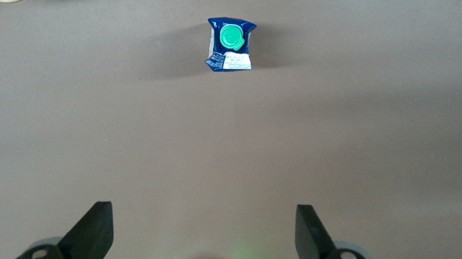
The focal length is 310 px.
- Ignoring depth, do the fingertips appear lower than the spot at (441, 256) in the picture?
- No.
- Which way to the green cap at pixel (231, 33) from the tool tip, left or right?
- Right, no doubt.
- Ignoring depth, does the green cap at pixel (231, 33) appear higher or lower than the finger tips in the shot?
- The green cap at pixel (231, 33) is higher in the shot.
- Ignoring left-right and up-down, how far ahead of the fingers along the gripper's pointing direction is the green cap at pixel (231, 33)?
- Roughly 26.7 cm.
